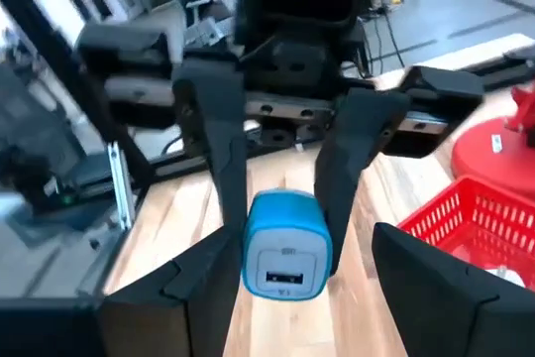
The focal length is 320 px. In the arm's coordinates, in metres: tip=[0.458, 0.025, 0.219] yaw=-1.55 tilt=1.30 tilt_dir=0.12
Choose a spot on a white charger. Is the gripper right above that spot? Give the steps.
White charger: at (288, 238)
Spot straight below the gripper: (309, 234)
Error right in the picture ~ -0.005 m
Error up in the picture ~ -0.007 m
Picture right, in the arm's axes = (cos(yaw), sin(yaw)) = (cos(-1.55), sin(-1.55)) = (0.021, -1.000)
Picture up, in the arm's axes = (-sin(yaw), cos(yaw)) = (1.000, 0.021)
Move = error right * picture right + error up * picture up = -0.005 * (0.021, -1.000) + (-0.007) * (1.000, 0.021) = (-0.007, 0.005) m
New position = tip + move = (0.458, 0.025) + (-0.007, 0.005) = (0.451, 0.030) m
Distance to move = sqrt((-0.007)**2 + 0.005**2) = 0.009 m
Lined up (within 0.02 m)? 0.009 < 0.02, so yes
